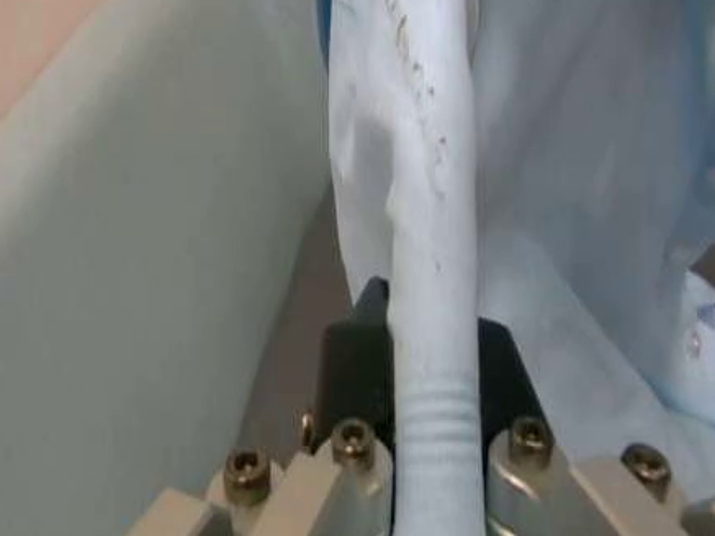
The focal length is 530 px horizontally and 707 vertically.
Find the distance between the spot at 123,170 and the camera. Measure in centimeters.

63.0 centimeters

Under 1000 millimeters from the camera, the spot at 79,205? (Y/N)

Y

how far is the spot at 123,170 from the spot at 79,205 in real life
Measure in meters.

0.069 meters

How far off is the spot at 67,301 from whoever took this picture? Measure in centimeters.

55.2 centimeters

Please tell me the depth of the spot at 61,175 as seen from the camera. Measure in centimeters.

56.6 centimeters

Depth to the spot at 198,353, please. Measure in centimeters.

70.7 centimeters

